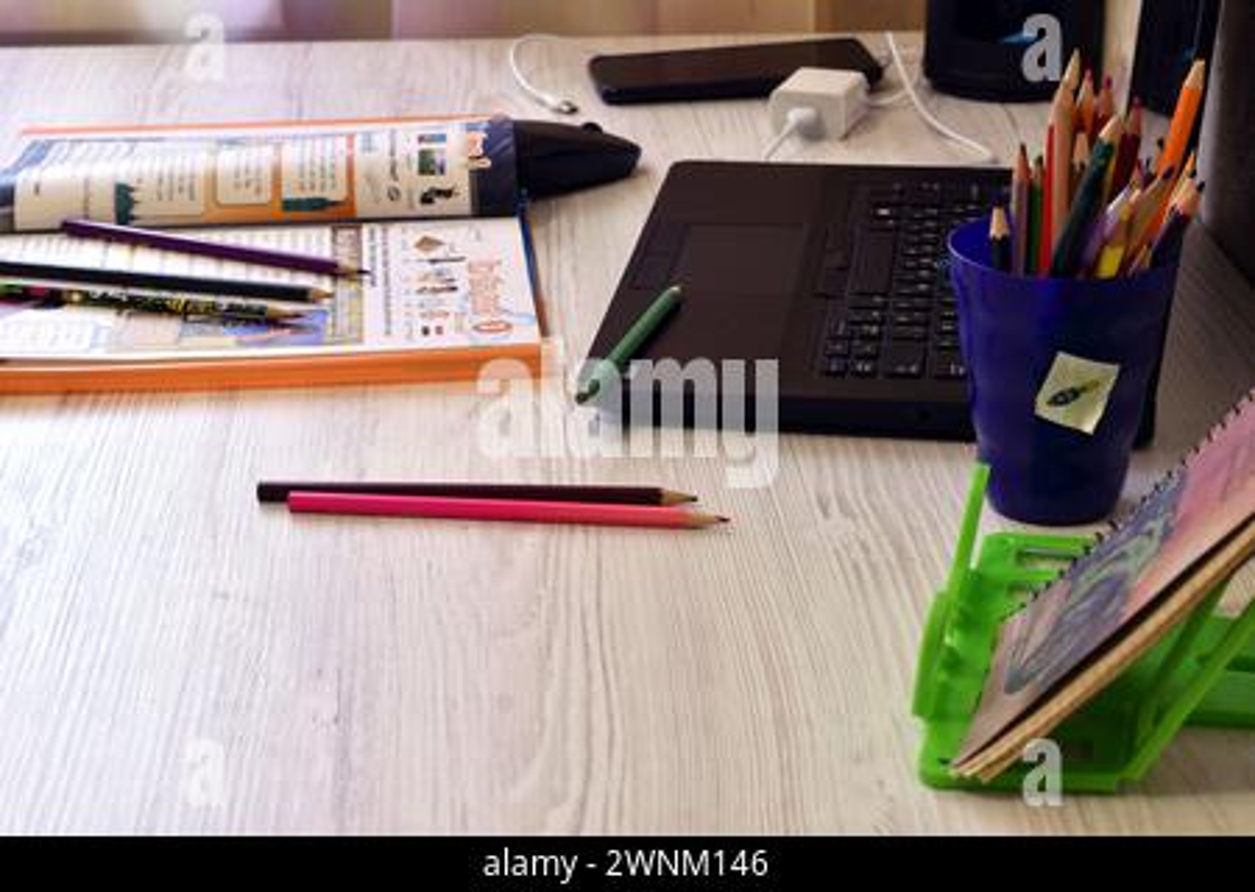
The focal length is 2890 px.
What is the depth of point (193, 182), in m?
1.414
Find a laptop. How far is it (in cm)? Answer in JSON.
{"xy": [807, 291], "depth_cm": 128.5}
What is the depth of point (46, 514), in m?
1.175
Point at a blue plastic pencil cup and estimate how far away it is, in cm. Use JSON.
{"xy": [1058, 380], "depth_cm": 110.1}
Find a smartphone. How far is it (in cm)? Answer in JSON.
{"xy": [723, 71], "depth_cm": 163.2}
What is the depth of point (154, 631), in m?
1.093
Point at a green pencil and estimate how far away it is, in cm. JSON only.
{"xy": [1086, 204], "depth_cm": 107.3}
